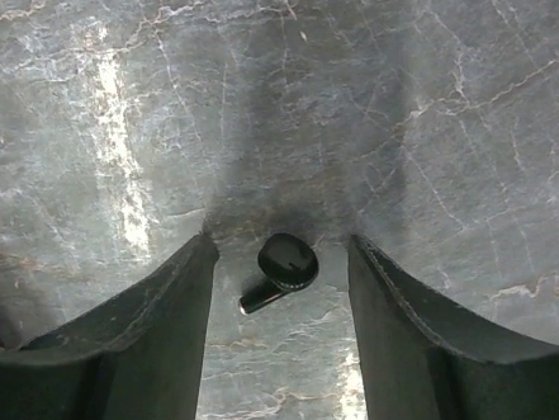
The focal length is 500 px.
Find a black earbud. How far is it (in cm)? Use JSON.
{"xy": [280, 268], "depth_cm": 14.8}
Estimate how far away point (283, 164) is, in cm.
14.3
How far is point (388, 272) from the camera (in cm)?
11.1
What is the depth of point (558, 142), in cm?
14.1
